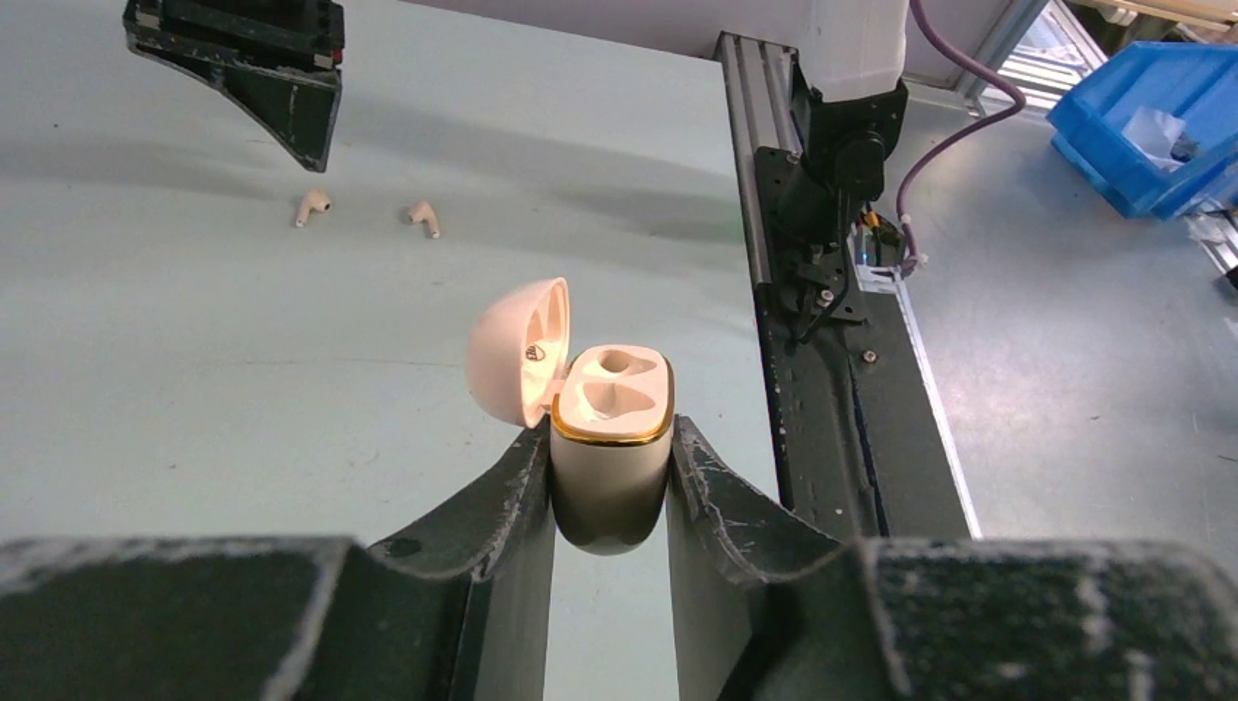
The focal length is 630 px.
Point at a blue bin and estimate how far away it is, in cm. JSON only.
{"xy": [1175, 79], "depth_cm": 69.0}
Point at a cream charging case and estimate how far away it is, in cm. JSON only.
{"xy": [603, 395], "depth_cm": 11.6}
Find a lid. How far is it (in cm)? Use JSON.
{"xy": [517, 339], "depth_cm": 10.9}
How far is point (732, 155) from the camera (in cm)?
58.6
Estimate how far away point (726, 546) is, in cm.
7.2
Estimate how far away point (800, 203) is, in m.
0.489
